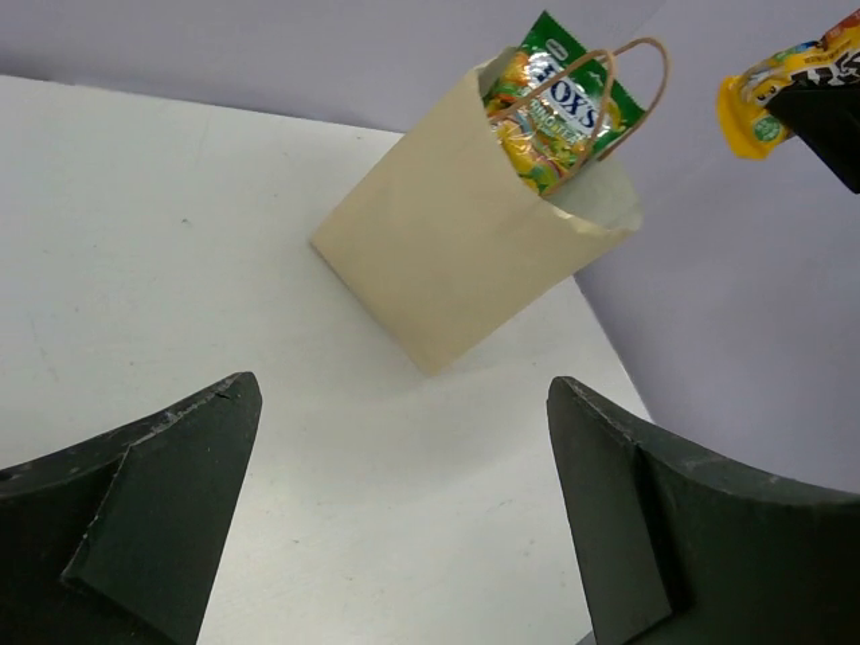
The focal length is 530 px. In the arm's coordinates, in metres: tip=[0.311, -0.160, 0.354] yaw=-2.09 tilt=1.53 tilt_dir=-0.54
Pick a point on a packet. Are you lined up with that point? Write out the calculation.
Packet: pixel (544, 135)
Spot straight below the gripper: (166, 584)
Offset right in the image ≈ 0.190 m
Offset up in the image ≈ 0.373 m
Image right, in the arm's axes = (cos(yaw), sin(yaw)) = (cos(-2.09), sin(-2.09)) = (-0.496, -0.868)
Image up, in the arm's axes = (-sin(yaw), cos(yaw)) = (0.868, -0.496)
Move = offset right * image right + offset up * image up = 0.190 * (-0.496, -0.868) + 0.373 * (0.868, -0.496) = (0.230, -0.350) m
New position = tip + move = (0.311, -0.160) + (0.230, -0.350) = (0.541, -0.510) m
Distance to move = sqrt(0.230^2 + (-0.350)^2) = 0.419 m
Lined up (within 0.02 m)? 0.419 >= 0.02, so no
